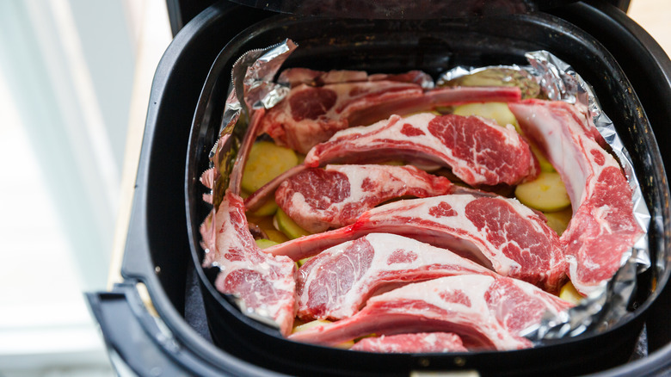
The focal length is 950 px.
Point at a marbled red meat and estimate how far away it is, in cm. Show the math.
Location: (459, 232)
Endpoints: (263, 250), (557, 243)
Span in the image = sqrt((557 - 263)^2 + (250 - 243)^2) = 294 px
Physical span: about 13.0 cm
Distance = focal length * physical span / span in the image = 950 * 13.0 / 294 = 42.0 cm
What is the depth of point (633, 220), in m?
0.41
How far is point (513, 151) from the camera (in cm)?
44.8
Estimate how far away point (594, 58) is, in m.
0.45
